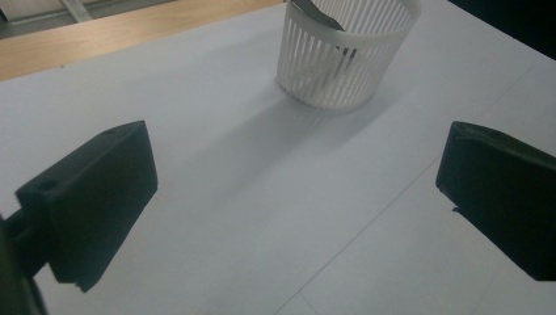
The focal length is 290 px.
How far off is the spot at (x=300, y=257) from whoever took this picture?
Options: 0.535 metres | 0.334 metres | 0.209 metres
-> 0.209 metres
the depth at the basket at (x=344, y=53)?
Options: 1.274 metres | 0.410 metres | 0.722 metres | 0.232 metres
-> 0.232 metres
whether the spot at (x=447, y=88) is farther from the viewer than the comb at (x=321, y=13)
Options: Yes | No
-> Yes
